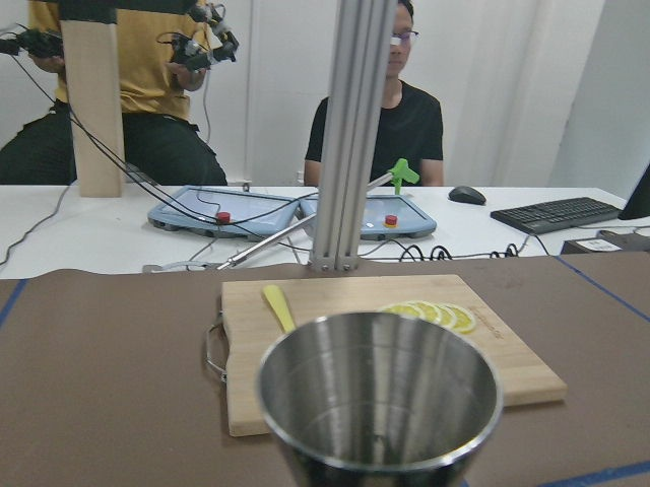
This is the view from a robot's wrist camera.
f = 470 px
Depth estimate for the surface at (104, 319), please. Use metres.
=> 0.533 meters
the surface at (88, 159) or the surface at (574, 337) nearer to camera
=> the surface at (574, 337)
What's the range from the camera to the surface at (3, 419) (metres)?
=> 0.391 meters
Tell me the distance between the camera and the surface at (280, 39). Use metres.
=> 2.328 meters
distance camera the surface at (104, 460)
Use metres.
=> 0.366 meters
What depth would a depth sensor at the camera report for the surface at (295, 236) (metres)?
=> 1.041 meters
